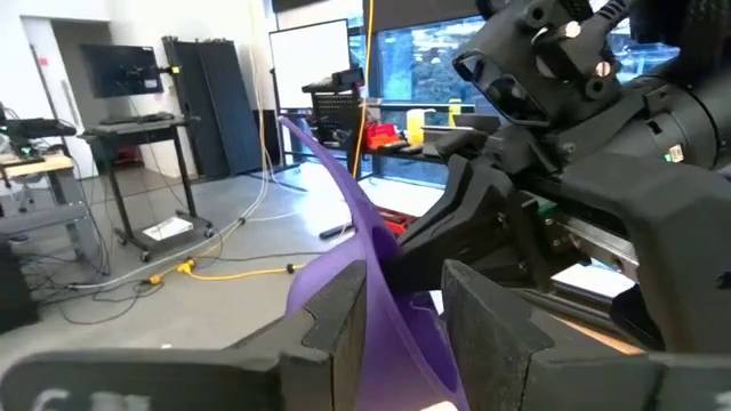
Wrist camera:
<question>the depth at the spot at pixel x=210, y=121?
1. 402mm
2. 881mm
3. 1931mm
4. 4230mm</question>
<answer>4.</answer>
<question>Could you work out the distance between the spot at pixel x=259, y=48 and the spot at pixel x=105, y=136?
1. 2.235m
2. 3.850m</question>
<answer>1.</answer>
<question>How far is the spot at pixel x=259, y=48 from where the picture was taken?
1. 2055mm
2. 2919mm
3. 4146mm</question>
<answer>3.</answer>
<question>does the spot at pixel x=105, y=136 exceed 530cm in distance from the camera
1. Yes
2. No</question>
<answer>2.</answer>
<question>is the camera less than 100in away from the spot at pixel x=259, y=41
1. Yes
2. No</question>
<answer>2.</answer>
